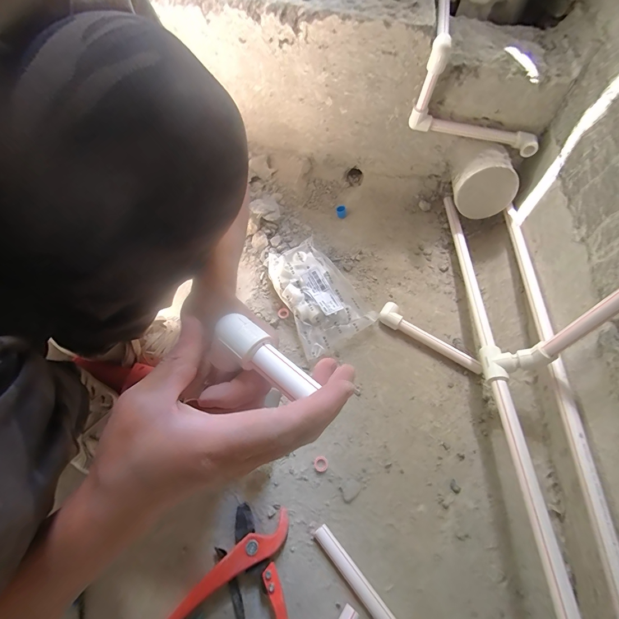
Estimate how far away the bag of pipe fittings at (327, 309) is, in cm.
61.0
